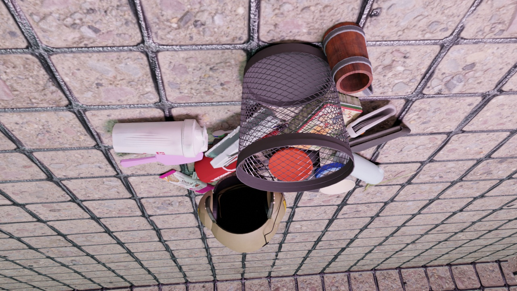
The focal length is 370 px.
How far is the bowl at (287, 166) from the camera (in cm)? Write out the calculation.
Endpoints: (268, 164), (312, 164)
Actual size: about 12.5 cm
Apparent size = 312 - 268 = 44 px
Depth = focal length * actual size / apparent size = 370 * 12.5 / 44 = 105.1 cm
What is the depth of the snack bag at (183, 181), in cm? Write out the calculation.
Endpoints: (164, 173), (208, 190)
Actual size: about 15.7 cm
Apparent size = sqrt((208 - 164)^2 + (190 - 173)^2) = 47 px
Depth = focal length * actual size / apparent size = 370 * 15.7 / 47 = 123.6 cm
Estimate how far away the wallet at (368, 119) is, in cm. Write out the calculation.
Endpoints: (347, 133), (394, 105)
Actual size: about 13.5 cm
Apparent size = sqrt((394 - 347)^2 + (133 - 105)^2) = 55 px
Depth = focal length * actual size / apparent size = 370 * 13.5 / 55 = 90.8 cm
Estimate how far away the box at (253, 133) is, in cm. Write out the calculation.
Endpoints: (210, 163), (274, 113)
Actual size: about 20.1 cm
Apparent size = sqrt((274 - 210)^2 + (163 - 113)^2) = 81 px
Depth = focal length * actual size / apparent size = 370 * 20.1 / 81 = 91.8 cm
